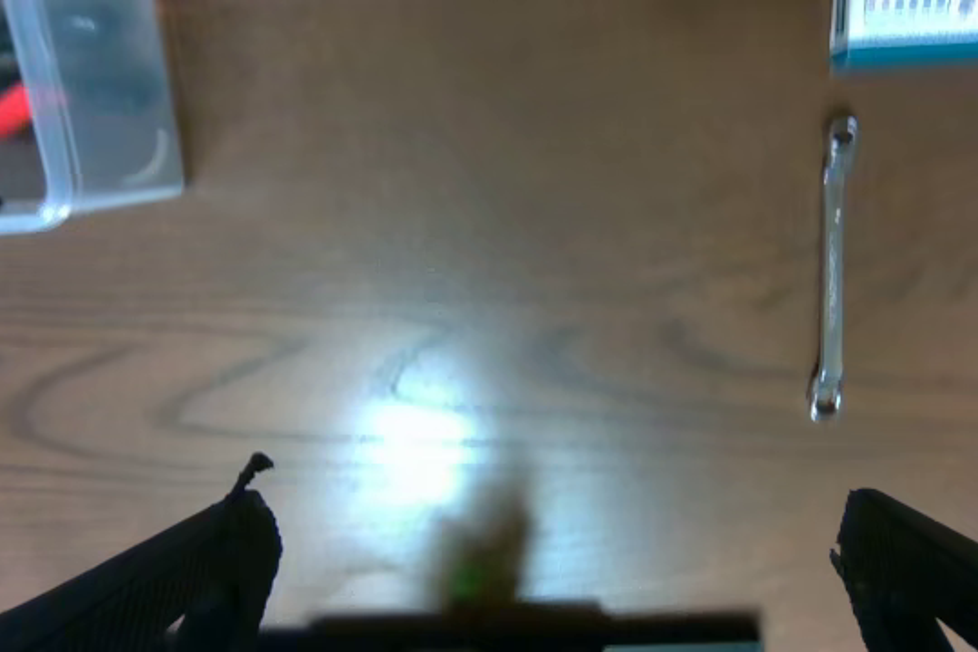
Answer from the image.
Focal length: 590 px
### how far left or right do the fingers have to go to be in line with the wrench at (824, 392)
(Unit: millimeters) Reply in plain English.
Should be 155mm right.

### How much reach is still needed along the approach axis to get level with the wrench? (Unit: millimeters) Reply in plain English.
Around 220mm to go.

### What advance is still needed to bring the fingertips level with the small screwdriver box at (890, 33)? (Unit: millimeters) Reply in plain English.
Around 239mm to go.

### Which way is the small screwdriver box at (890, 33), left or right of the gripper jaws? Reply in plain English.
Right, no doubt.

